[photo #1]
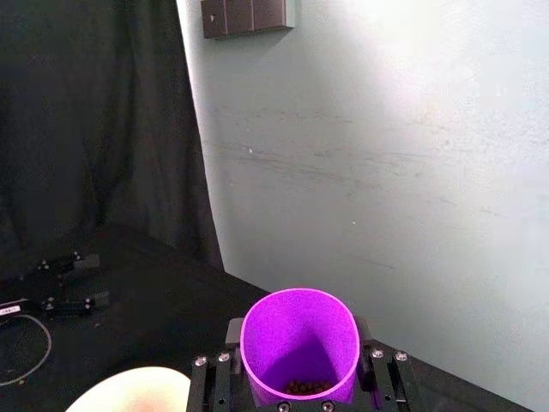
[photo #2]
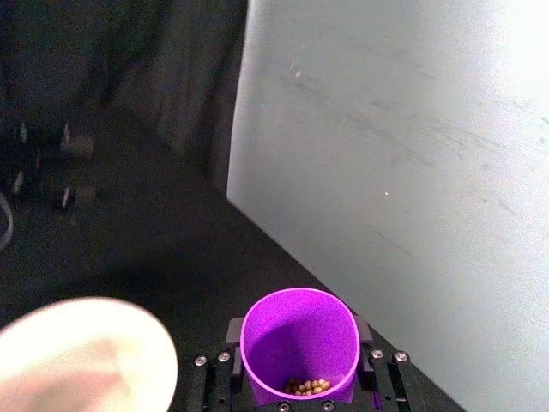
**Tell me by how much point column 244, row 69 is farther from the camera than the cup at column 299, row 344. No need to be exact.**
It's 74 centimeters farther away.

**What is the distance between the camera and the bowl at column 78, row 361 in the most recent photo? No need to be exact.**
Its depth is about 29 centimeters.

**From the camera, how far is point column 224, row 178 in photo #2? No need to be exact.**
It's 94 centimeters away.

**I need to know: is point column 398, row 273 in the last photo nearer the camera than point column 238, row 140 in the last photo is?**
yes

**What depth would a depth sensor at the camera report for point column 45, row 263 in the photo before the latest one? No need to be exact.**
That's 47 centimeters.

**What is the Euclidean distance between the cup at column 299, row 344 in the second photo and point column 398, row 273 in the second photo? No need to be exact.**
Around 62 centimeters, point to point.

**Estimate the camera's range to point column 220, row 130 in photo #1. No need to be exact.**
The camera is 99 centimeters from point column 220, row 130 in photo #1.

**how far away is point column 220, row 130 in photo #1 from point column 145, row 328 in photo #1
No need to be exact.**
roughly 62 centimeters

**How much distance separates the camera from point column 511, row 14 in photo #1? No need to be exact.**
About 52 centimeters from the camera.

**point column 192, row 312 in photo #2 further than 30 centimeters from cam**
yes

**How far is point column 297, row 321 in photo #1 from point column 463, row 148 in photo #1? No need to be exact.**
They're about 59 centimeters apart.

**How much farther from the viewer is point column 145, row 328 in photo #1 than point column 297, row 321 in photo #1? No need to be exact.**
My estimate is 38 centimeters.

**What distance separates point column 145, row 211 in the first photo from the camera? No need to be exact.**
It's about 100 centimeters away.

